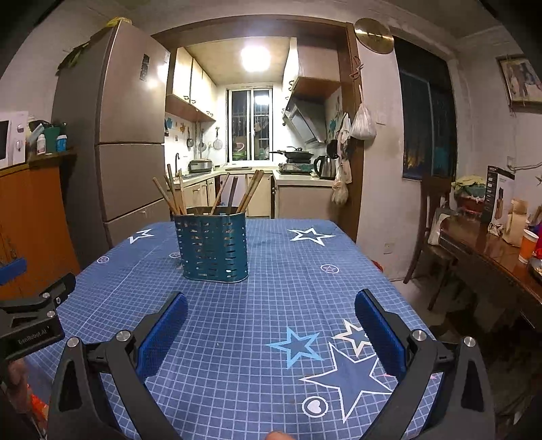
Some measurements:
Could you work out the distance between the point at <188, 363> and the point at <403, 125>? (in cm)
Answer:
The segment joining the point at <188, 363> and the point at <403, 125> has a length of 175 cm.
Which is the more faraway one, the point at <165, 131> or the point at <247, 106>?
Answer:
Seen from the camera, of the point at <165, 131> and the point at <247, 106> the further one is the point at <247, 106>.
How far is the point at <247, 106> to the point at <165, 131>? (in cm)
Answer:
The vector from the point at <247, 106> to the point at <165, 131> has a length of 160 cm.
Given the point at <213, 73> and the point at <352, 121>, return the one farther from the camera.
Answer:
In this photo, of the point at <213, 73> and the point at <352, 121>, the more distant one is the point at <213, 73>.
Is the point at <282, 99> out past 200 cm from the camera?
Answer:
yes
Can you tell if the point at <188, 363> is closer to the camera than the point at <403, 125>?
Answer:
yes
